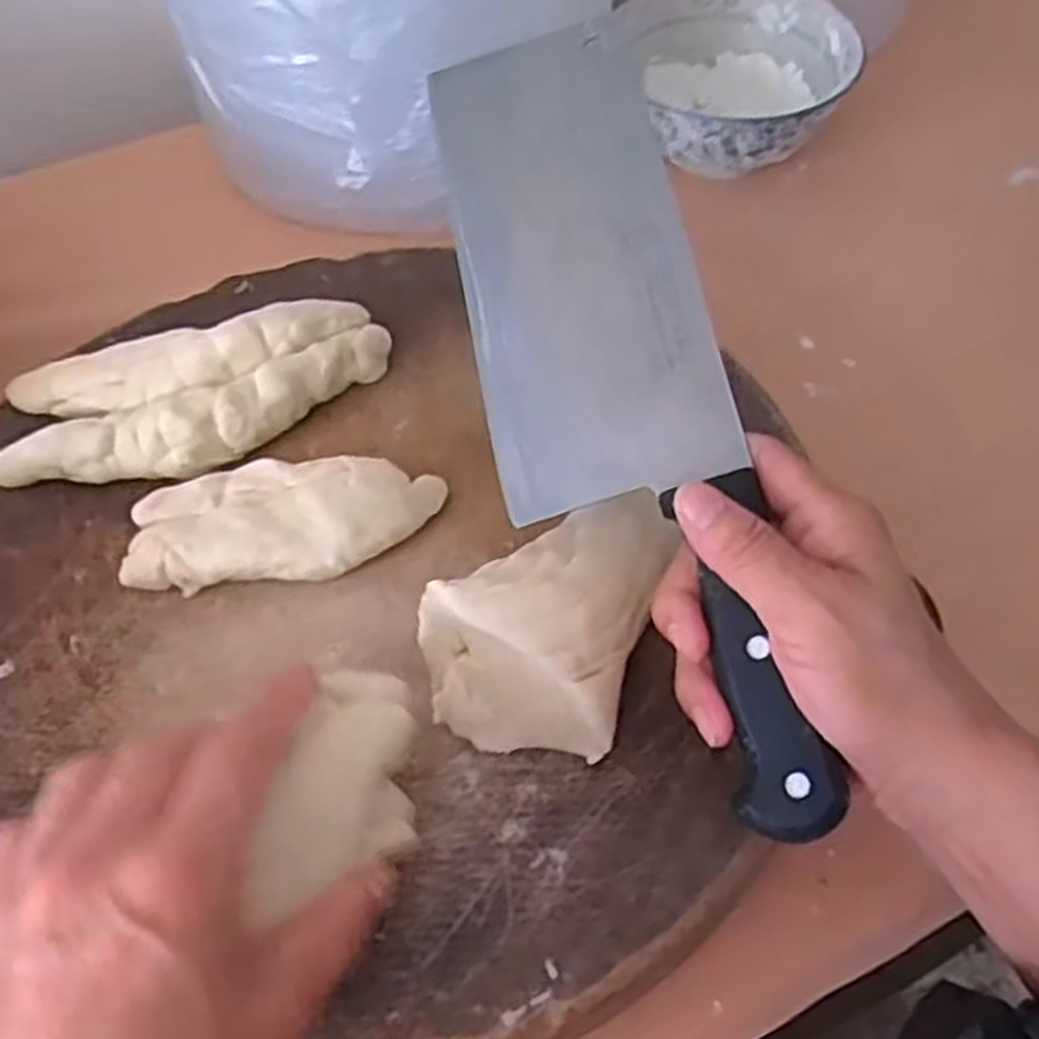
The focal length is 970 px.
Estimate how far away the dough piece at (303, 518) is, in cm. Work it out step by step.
Edge pixels: (131, 538), (446, 501)
Actual size: about 11.9 cm
Size in pixels = sqrt((446 - 131)^2 + (538 - 501)^2) = 317 px
Distance = focal length * actual size / size in pixels = 970 * 11.9 / 317 = 36.4 cm
